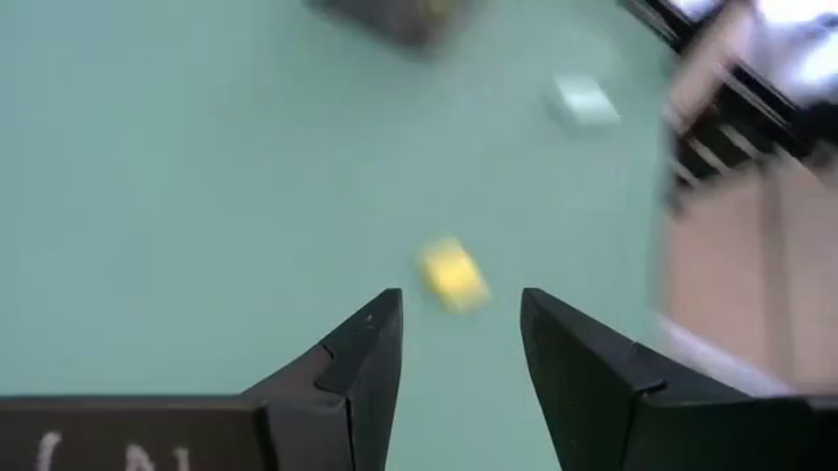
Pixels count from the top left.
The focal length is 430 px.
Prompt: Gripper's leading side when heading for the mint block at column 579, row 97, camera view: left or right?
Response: Right.

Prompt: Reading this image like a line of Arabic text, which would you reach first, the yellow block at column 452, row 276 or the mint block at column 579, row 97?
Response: The mint block.

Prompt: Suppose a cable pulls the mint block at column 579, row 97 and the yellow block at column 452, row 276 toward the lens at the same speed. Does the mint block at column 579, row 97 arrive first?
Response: No.

